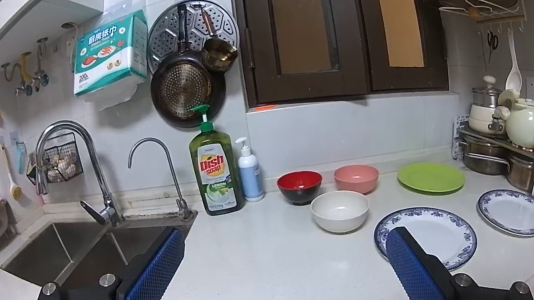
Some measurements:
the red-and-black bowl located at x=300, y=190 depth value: 60 cm
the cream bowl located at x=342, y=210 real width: 13 cm
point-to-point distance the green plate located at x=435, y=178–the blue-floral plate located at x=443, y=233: 29 cm
